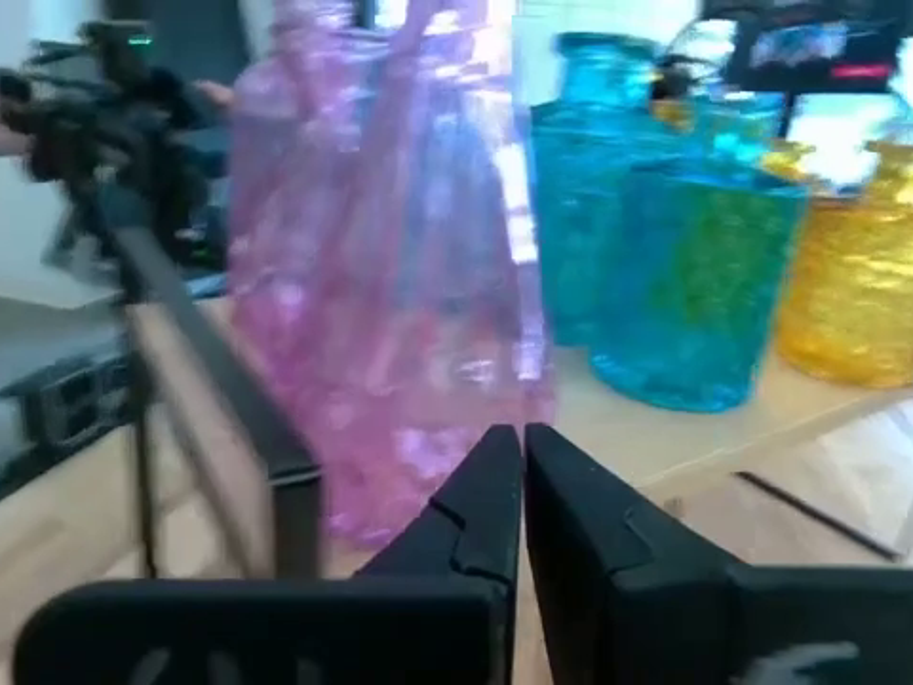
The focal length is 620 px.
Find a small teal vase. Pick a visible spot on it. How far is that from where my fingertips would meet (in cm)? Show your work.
Where the fingertips would meet: pixel (522, 449), depth: about 10.9 cm
Small teal vase: pixel (702, 250), depth: about 20.7 cm
Forward = object depth - fingertip depth = 20.7 - 10.9 = 9.8 cm
Right of the fingertips: about 7.0 cm
Down from the fingertips: about -5.0 cm
Distance = sqrt(forward^2 + right^2 + down^2) = sqrt(9.8^2 + 7.0^2 + (-5.0)^2) = 13.0 cm
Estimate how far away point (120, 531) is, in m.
0.348
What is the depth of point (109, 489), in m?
0.383
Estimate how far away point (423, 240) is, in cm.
13.6
